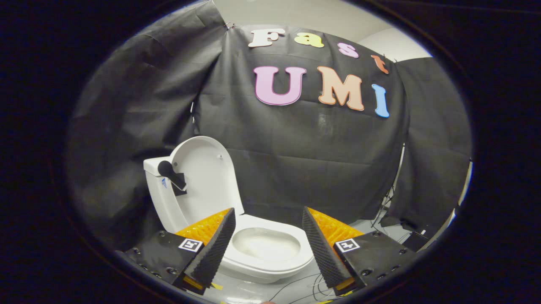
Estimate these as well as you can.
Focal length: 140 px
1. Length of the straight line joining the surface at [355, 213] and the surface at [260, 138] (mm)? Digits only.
908
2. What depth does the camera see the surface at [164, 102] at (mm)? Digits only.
442
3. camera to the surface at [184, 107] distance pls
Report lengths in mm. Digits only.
586
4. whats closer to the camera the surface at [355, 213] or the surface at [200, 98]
surface at [200, 98]
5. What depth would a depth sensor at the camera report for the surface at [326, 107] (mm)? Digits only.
701
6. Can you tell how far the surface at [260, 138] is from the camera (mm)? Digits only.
745
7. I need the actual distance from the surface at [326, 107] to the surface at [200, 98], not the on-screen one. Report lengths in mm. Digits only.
759
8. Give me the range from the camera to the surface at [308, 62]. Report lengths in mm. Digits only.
644
